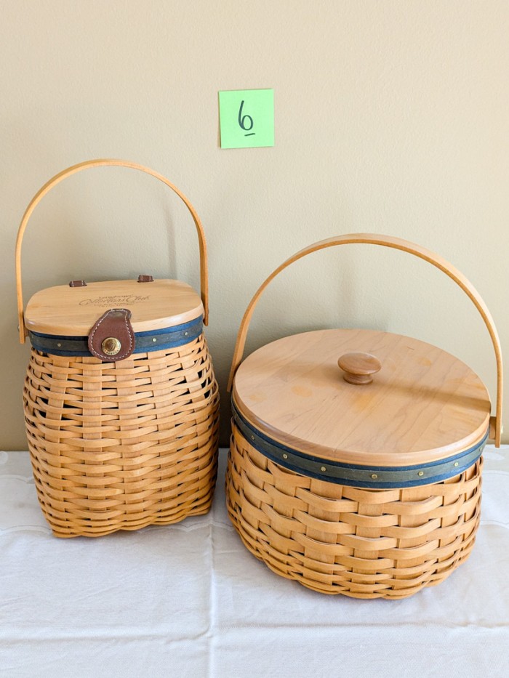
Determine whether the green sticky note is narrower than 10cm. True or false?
true
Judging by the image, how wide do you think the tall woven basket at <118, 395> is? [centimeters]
21.7cm
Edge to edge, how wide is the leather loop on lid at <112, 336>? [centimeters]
4.8cm
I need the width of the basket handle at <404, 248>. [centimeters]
25.0cm
